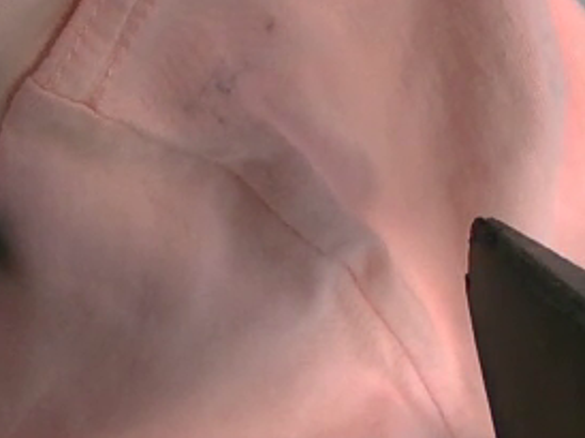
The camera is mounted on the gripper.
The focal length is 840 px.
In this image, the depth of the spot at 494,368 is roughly 13.6 cm.
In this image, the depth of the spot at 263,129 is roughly 16.5 cm.
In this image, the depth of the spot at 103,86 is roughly 14.6 cm.
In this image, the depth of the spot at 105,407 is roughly 18.0 cm.
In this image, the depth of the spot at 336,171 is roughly 17.7 cm.
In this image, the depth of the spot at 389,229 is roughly 19.3 cm.
